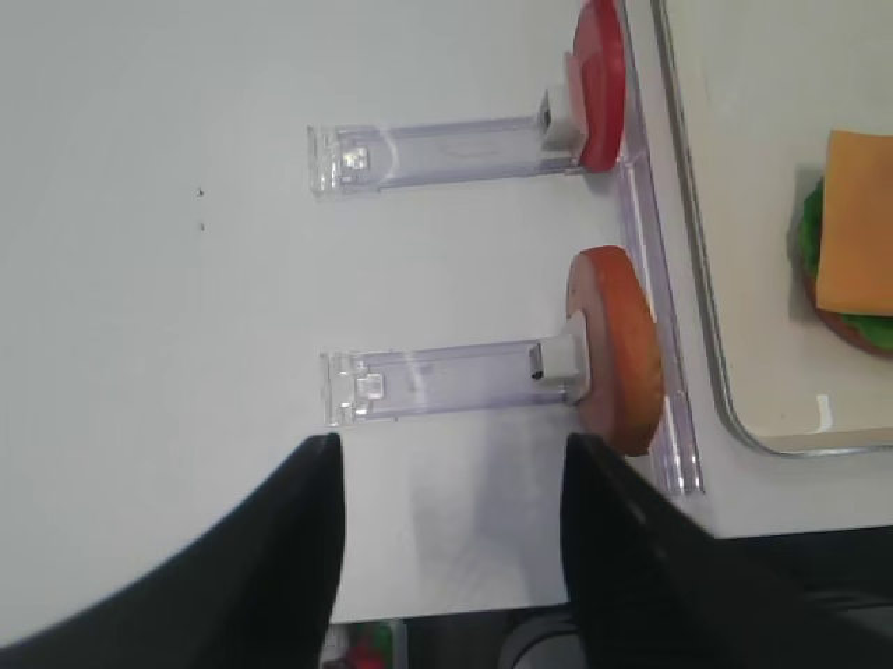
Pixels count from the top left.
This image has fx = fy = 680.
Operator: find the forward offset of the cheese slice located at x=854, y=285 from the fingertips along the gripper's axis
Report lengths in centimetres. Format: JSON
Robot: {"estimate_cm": 19.6}
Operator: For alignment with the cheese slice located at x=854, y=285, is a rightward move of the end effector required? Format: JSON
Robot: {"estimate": true}
